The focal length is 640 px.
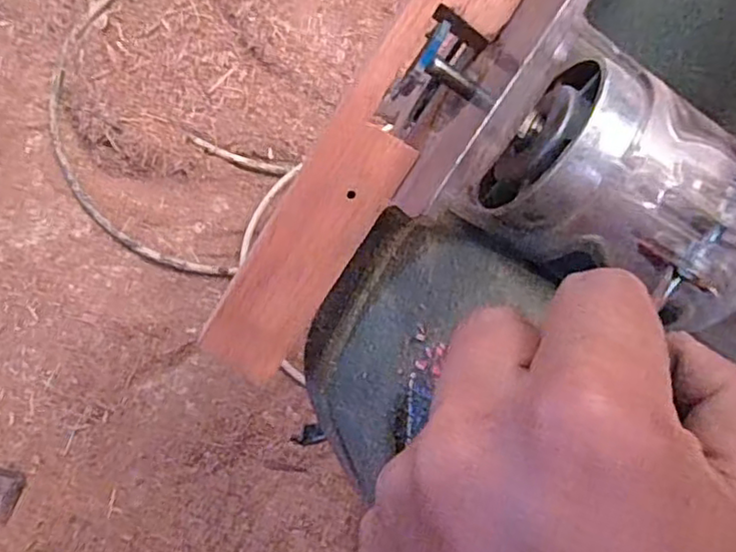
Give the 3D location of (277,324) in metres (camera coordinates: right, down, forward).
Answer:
(-0.032, 0.017, 0.225)

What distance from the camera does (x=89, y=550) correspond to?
0.531m

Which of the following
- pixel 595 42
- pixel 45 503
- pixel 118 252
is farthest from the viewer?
pixel 118 252

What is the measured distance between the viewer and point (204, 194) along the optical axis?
0.615m

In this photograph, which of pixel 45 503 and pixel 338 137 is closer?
pixel 338 137

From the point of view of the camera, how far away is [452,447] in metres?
0.116

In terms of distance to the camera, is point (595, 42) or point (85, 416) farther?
point (85, 416)

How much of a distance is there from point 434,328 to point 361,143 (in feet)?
0.215

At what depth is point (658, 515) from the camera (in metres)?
0.103

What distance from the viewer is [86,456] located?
1.834 feet

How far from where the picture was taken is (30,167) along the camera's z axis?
2.017ft

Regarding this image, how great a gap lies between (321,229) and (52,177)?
1.641ft

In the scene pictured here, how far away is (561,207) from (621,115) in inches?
1.23

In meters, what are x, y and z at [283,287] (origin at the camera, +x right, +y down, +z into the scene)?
(-0.030, 0.004, 0.224)

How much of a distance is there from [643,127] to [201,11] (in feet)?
1.869

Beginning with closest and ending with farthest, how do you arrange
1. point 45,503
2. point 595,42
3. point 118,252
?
1. point 595,42
2. point 45,503
3. point 118,252

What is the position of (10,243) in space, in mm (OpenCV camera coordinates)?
(-349, -31, 599)

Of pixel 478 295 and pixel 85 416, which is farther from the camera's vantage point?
pixel 85 416

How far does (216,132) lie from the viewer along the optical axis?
2.048 feet

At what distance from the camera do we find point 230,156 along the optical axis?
621 mm

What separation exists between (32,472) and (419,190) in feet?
1.661

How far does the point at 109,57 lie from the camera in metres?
0.625

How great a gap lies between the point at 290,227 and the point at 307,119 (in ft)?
1.446
